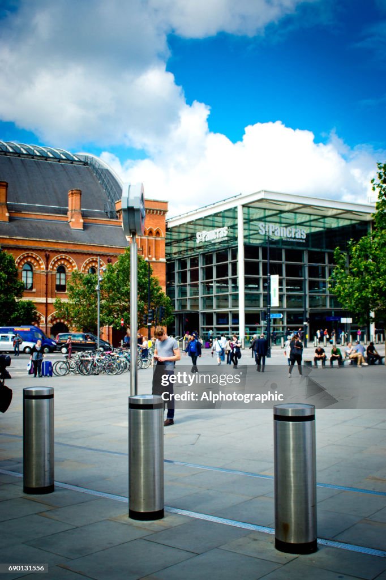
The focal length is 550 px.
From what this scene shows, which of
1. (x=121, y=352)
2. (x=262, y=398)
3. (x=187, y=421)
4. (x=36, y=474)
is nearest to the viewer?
(x=36, y=474)

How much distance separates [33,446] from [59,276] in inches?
2161

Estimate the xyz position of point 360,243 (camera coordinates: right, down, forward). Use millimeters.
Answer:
(8834, -2458, 28875)

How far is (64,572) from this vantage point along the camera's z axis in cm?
364

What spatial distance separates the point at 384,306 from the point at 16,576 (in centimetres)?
2631

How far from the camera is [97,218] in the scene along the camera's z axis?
66688 mm

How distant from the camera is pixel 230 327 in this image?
59000mm

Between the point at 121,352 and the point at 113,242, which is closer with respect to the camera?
the point at 121,352

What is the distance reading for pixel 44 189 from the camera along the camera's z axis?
70.1 meters

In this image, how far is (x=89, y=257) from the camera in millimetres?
60469

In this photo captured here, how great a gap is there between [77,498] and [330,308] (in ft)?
196

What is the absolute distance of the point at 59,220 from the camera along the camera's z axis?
65000 millimetres

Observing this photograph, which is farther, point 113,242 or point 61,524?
point 113,242

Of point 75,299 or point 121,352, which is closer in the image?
point 121,352

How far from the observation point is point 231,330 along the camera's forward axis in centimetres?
5888

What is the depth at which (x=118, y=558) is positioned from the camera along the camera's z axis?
3.88m

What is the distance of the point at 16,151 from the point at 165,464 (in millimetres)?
80181

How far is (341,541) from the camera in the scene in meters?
4.23

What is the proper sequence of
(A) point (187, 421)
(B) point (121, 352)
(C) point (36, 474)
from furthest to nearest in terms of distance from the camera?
(B) point (121, 352) > (A) point (187, 421) > (C) point (36, 474)

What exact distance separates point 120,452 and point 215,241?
55.0 metres

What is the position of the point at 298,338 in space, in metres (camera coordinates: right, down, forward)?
(4.21, 1.95, 21.86)

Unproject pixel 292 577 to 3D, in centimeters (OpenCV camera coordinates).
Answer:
(64, 186, 354)

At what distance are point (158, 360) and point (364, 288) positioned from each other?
1998cm
